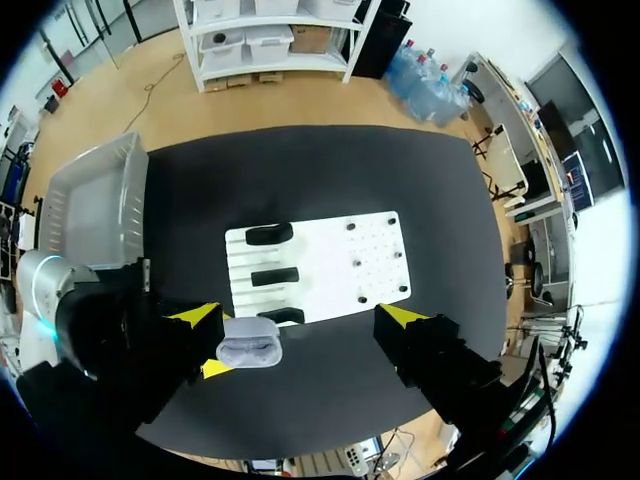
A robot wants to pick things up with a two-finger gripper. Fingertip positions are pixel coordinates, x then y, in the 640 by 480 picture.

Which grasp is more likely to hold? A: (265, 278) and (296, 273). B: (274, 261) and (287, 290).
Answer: B

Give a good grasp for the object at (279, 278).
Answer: [[272, 262], [276, 290]]

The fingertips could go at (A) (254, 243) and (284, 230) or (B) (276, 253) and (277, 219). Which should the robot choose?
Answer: B

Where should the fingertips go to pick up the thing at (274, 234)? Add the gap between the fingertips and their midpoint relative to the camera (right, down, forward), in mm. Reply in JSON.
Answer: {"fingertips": [[267, 221], [271, 252]], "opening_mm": 47, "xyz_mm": [-56, 6, 312]}

